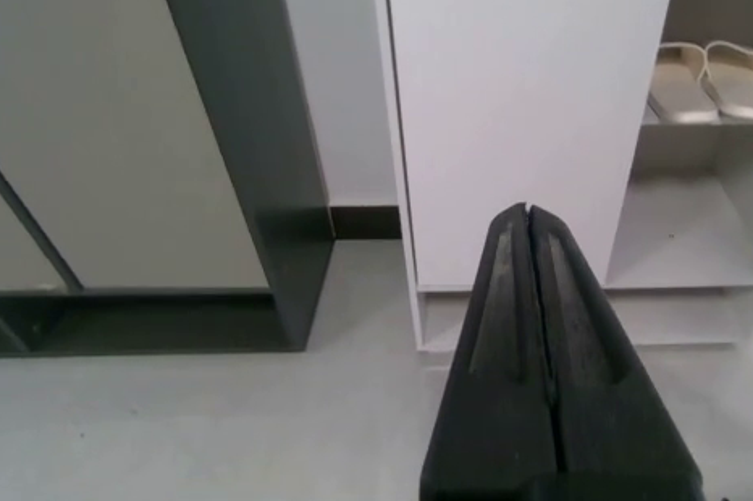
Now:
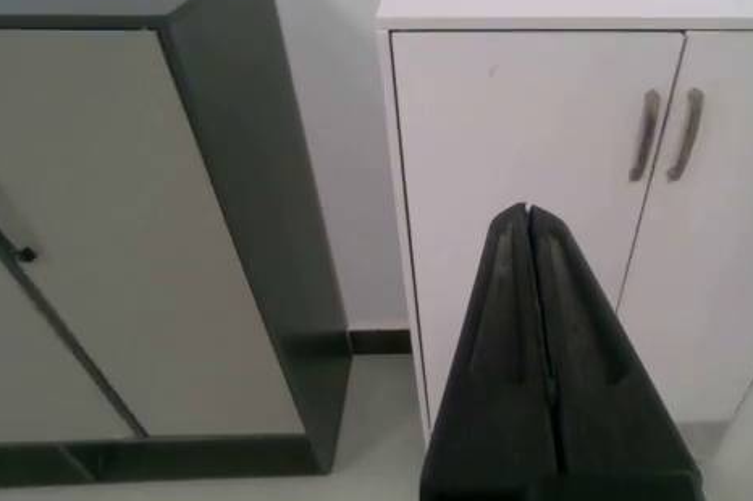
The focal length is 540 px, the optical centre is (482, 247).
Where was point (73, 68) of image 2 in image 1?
out of view
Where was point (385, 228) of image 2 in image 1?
[369, 61]
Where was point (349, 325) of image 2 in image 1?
[331, 200]
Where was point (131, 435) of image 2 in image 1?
[63, 286]
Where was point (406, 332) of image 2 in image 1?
[396, 209]
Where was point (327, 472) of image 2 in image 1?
[301, 349]
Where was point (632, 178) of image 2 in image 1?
out of view
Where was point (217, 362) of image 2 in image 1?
[154, 161]
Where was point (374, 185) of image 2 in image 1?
out of view
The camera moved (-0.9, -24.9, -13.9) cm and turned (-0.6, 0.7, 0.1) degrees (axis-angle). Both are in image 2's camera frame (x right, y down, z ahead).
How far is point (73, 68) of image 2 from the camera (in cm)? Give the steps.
Match in image 1: out of view, so can't triangulate
Estimated depth ≈ 44.9 cm
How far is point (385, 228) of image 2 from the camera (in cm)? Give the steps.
Match in image 1: (369, 61)
Lens distortion: small
Without the rotation = (369, 61) rotated by (0.6, -0.7, -0.1) degrees = (361, 54)
Parallax in y = 54 − 228 = -174 px
Pixels from centre = 54 − 247 = -193 px
Depth = (focal length × move down − pixels from centre × move ahead) / parallax = (540 × (-24.9) − (-193) × (-13.9)) / (-174) = (-13446 − 2682.7) / (-174) = -16128.7 / (-174) = 92.7 cm
